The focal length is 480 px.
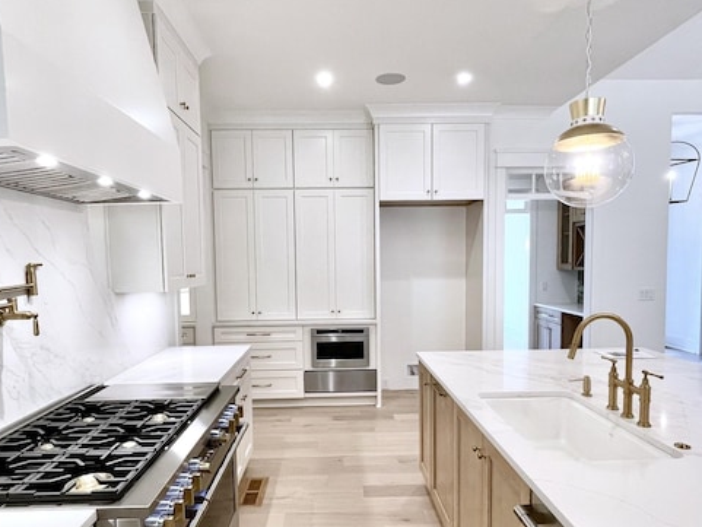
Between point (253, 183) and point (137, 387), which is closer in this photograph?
point (137, 387)

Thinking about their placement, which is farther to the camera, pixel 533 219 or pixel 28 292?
pixel 533 219

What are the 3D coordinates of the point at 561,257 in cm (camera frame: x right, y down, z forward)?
(227, -5, 515)

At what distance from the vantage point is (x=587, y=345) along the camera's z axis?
4.77 m

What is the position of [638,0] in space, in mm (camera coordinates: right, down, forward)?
(1559, -1417, 2675)

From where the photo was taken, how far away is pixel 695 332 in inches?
275

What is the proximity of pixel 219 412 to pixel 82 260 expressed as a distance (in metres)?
0.96

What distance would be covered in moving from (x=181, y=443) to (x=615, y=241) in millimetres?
4552

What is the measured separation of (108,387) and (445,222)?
3746 mm

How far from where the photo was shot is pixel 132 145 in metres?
1.54

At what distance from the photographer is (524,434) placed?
196cm

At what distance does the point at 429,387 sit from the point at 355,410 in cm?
194

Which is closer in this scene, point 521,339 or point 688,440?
point 688,440

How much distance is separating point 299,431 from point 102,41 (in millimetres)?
3170

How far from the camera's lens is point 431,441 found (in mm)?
2572

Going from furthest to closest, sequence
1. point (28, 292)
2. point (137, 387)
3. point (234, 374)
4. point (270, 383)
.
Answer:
point (270, 383) → point (234, 374) → point (137, 387) → point (28, 292)

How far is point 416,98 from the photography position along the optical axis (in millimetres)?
4221

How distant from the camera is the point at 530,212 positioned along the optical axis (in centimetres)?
489

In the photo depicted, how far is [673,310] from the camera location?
7440 mm

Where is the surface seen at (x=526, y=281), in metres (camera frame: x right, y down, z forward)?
(1.88, 0.20, 5.10)

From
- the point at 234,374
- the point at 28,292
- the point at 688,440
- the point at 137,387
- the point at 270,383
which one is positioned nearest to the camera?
the point at 688,440

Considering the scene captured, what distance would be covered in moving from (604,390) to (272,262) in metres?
3.17

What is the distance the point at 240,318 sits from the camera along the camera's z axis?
4.48 m
